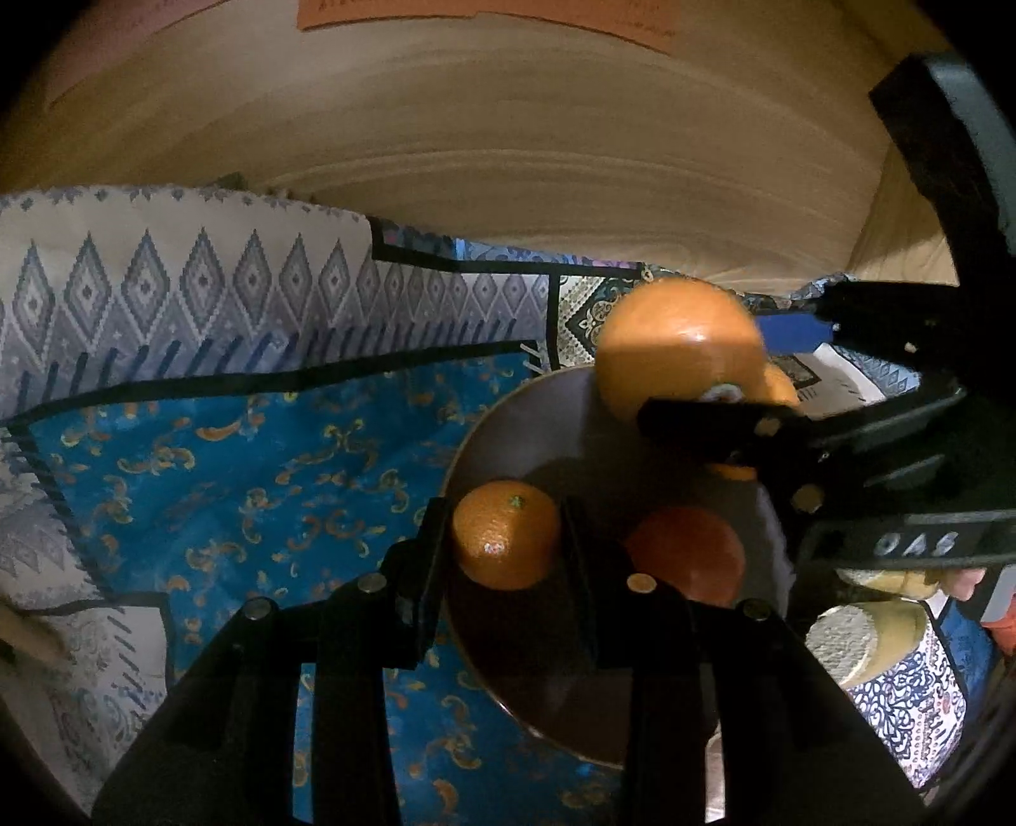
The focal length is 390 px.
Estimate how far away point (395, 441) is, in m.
0.17
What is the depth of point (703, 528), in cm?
11.6
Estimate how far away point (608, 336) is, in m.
0.13
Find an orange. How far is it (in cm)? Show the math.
Location: (506, 526)
Edges: (453, 535), (559, 535)
Span in the image = 559 - 453 = 106 px
True span ~ 2.9 cm
Depth = focal length * true span / span in the image = 390 * 2.9 / 106 = 10.7 cm
